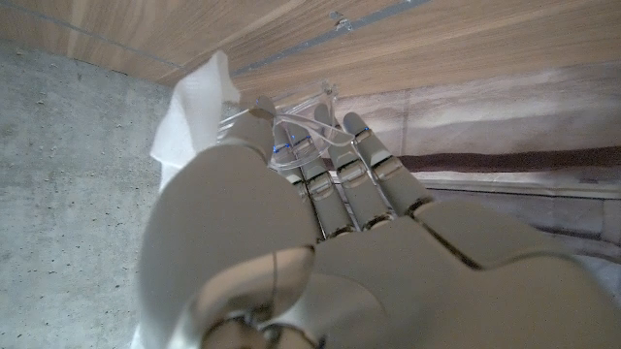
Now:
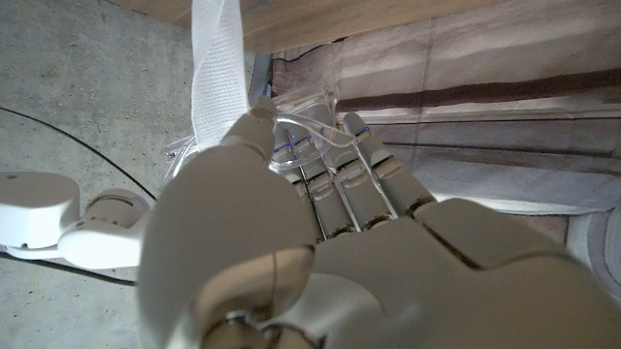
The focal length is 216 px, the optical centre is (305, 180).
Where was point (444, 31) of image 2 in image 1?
[418, 102]
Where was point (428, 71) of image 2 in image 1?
[406, 137]
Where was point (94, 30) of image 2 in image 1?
[67, 89]
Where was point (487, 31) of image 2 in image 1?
[458, 105]
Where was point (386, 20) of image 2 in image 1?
[363, 89]
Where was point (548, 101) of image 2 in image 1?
[526, 175]
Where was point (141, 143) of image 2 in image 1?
[105, 202]
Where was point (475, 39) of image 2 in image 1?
[448, 111]
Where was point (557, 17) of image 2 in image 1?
[520, 98]
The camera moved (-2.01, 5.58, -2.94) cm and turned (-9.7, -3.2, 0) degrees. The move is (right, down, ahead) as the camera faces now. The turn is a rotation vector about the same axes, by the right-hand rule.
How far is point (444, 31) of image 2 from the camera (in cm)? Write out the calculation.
Same point in image 1: (418, 102)
Lens distortion: small, but non-square pixels can throw off triangulation
Depth ~ 46.7 cm
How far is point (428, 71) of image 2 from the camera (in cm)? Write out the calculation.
Same point in image 1: (406, 137)
Lens distortion: small, but non-square pixels can throw off triangulation
Depth ~ 49.4 cm
